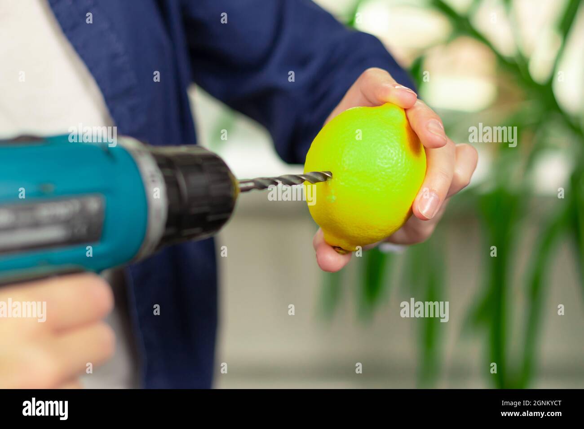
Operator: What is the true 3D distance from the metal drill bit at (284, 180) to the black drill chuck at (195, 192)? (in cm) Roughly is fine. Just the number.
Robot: 5
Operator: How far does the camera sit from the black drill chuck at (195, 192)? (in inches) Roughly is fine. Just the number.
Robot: 13
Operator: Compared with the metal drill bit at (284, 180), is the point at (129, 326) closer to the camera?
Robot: no
